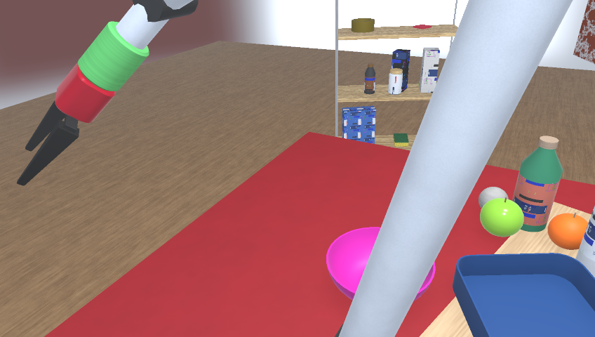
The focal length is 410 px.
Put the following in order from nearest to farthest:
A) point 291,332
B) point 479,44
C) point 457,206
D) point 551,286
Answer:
point 479,44 < point 457,206 < point 291,332 < point 551,286

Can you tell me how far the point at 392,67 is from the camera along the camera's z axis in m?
2.005

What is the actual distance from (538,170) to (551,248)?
5.78 inches

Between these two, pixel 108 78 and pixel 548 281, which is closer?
pixel 108 78

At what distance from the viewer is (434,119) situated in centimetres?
21.3

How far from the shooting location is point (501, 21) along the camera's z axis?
0.175 m

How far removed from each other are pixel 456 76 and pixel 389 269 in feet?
0.438

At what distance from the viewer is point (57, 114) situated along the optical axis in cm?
58.9

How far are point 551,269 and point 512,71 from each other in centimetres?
63.5

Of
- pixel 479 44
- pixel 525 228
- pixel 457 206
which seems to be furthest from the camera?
pixel 525 228

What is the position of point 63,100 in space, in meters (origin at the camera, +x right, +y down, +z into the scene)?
(-0.295, -0.086, 0.514)

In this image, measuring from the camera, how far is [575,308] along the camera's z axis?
0.624 metres

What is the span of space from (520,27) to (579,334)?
0.594m

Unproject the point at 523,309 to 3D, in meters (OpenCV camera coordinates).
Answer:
(0.347, 0.217, 0.626)

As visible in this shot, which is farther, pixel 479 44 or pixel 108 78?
pixel 108 78

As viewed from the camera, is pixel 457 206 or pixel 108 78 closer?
pixel 457 206

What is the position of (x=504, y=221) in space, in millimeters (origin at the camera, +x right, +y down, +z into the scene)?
(379, 97, 746)

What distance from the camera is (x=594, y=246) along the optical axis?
652 mm

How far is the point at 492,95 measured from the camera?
191 mm

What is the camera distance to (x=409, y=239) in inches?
9.84

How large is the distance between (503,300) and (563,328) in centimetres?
8.4

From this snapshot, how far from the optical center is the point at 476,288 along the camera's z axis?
0.668 m

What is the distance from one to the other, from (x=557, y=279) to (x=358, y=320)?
1.766 feet
